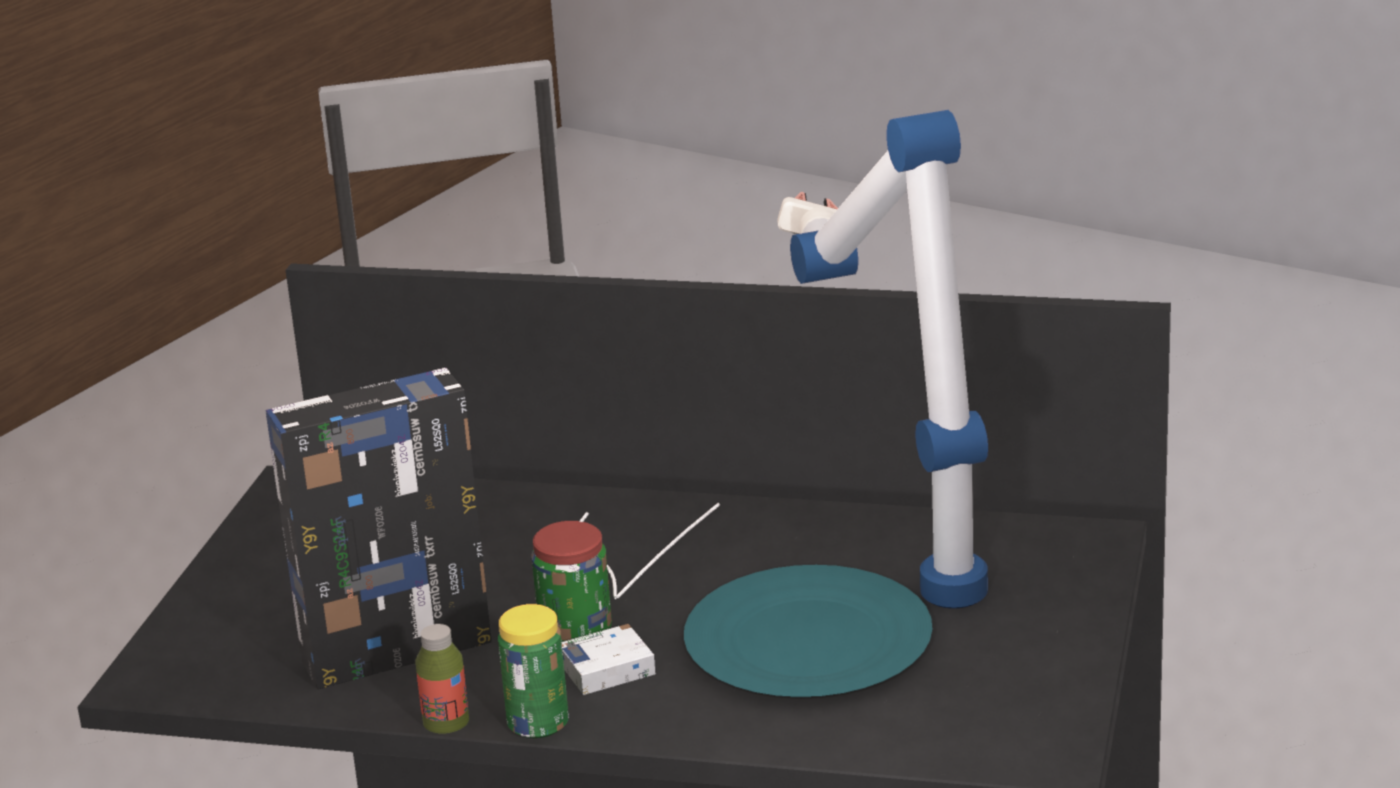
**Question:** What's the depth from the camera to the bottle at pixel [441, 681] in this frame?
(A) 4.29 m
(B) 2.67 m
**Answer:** (B)

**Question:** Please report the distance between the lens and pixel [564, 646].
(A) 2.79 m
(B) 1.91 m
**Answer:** (A)

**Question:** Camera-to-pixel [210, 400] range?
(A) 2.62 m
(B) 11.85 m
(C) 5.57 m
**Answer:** (C)

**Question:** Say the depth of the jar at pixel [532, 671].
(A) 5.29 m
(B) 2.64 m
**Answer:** (B)

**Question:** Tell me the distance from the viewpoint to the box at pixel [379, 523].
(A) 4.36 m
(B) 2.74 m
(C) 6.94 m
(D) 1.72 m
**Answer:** (B)

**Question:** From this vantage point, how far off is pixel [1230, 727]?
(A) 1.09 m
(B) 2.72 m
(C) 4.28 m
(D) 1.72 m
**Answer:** (C)

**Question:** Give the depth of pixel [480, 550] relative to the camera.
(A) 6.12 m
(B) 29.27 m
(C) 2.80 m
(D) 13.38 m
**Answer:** (C)

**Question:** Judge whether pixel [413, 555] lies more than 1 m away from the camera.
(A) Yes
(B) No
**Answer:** (A)

